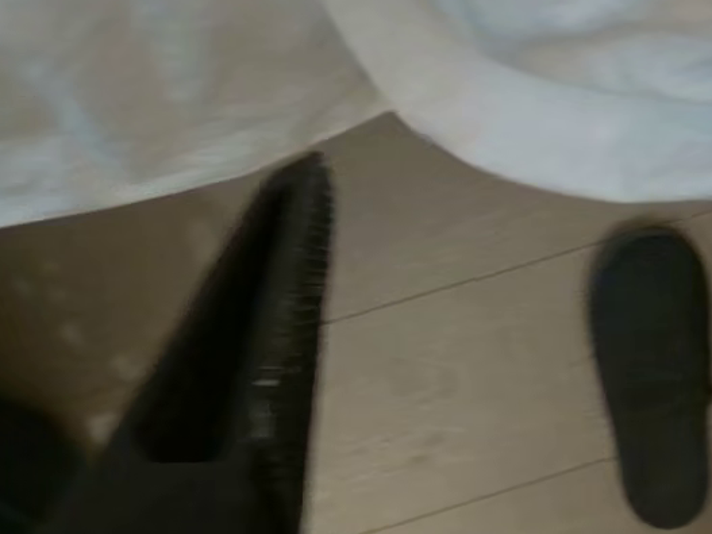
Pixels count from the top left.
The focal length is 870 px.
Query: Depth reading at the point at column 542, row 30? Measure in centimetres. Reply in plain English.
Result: Looks like 23.7 cm.
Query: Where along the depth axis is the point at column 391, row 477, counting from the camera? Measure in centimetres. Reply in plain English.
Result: 83.0 cm.
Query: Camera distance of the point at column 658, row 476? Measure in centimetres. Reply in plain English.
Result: 78.3 cm, roughly.
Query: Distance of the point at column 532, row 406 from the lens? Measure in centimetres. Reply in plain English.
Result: I'd say 80.6 cm.
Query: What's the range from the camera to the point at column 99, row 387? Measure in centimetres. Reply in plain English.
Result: Its depth is about 84.3 cm.
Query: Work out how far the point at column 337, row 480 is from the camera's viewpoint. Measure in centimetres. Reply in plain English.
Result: The depth is 83.3 cm.
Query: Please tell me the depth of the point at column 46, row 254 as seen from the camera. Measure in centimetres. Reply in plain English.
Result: 82.9 cm, roughly.
